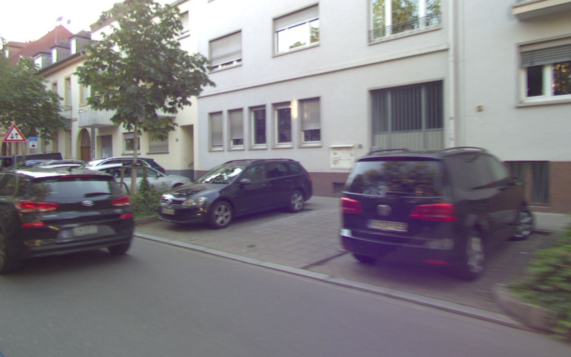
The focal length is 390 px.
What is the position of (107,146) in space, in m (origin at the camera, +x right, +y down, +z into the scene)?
(-11.69, -2.06, 25.82)

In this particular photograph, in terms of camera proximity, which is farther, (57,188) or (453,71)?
(453,71)

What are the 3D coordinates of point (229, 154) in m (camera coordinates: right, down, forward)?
(-2.41, -1.01, 16.87)

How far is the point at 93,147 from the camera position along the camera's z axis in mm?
26271

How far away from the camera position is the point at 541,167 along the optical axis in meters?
9.13

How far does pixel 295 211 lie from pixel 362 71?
4.96 m

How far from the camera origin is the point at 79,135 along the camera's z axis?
2823 centimetres

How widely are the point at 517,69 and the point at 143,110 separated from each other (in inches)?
367

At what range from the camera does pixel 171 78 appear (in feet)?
36.0

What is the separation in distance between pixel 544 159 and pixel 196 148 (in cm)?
1409

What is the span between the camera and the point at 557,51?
28.6 ft

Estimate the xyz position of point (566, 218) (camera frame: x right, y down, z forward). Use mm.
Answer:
(5821, 802, 8017)

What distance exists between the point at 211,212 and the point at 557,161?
7.94m

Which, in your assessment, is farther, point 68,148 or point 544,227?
point 68,148

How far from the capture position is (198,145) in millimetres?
18388

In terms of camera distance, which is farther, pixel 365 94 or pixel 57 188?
pixel 365 94

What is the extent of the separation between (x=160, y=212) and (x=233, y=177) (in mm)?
2675

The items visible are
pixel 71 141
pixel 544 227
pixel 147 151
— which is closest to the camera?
pixel 544 227

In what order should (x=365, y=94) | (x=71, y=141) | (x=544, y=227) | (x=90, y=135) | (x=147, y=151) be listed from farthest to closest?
(x=71, y=141), (x=90, y=135), (x=147, y=151), (x=365, y=94), (x=544, y=227)

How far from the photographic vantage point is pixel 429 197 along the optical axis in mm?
4491

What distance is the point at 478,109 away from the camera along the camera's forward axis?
391 inches

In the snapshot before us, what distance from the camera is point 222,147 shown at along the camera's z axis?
17215mm

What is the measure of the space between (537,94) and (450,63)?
2.25 meters
